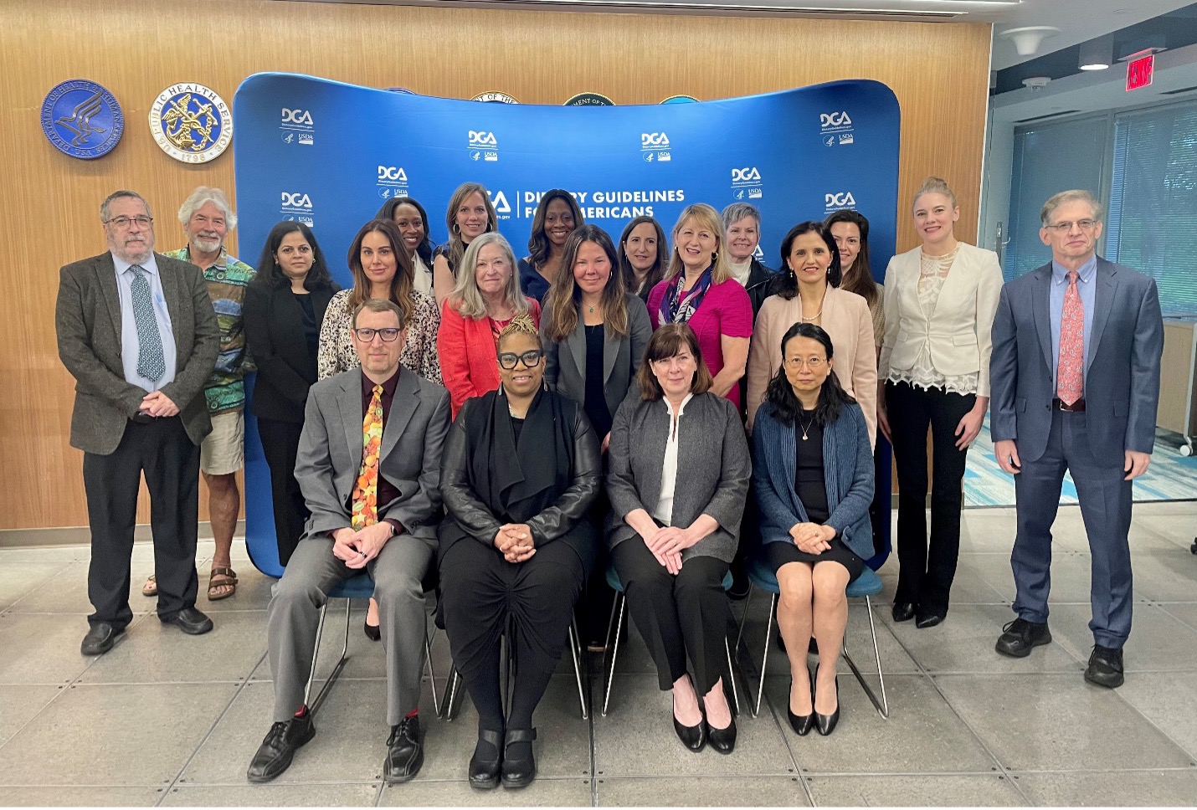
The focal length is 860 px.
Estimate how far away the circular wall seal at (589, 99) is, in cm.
458.2
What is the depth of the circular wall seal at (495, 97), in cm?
456.6
